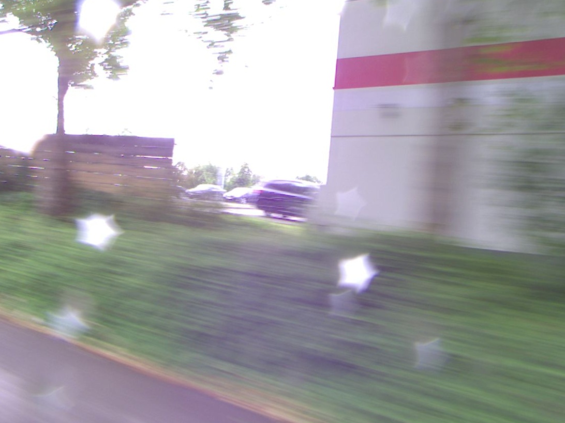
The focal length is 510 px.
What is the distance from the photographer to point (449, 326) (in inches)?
155

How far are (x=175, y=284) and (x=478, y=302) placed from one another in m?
2.73

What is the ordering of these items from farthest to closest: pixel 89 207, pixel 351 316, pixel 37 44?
1. pixel 89 207
2. pixel 351 316
3. pixel 37 44

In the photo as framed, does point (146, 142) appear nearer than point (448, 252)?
No

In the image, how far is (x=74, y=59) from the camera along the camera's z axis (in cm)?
395

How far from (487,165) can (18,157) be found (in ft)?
42.5

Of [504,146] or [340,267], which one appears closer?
[340,267]

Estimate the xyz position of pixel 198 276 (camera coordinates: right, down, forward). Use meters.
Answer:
(-0.82, 0.61, 4.94)

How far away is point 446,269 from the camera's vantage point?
5.12m

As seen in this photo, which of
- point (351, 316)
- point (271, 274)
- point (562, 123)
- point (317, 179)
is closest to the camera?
point (351, 316)

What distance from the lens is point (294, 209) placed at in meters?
12.0

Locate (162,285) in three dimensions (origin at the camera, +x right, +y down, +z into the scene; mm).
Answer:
(-1177, 696, 4910)

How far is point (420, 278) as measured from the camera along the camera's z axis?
502cm

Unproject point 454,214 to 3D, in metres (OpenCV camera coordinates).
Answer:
(1.99, 0.03, 6.06)

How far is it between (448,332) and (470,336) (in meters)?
0.22

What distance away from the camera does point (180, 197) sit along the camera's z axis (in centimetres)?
743

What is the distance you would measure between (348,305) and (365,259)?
68 centimetres

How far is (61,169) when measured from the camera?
30.5 feet

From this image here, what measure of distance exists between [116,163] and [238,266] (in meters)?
9.33

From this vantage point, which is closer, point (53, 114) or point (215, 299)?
point (215, 299)

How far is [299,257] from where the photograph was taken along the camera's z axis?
4.82 meters

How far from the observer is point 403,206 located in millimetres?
12869

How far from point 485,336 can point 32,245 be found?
18.4 ft
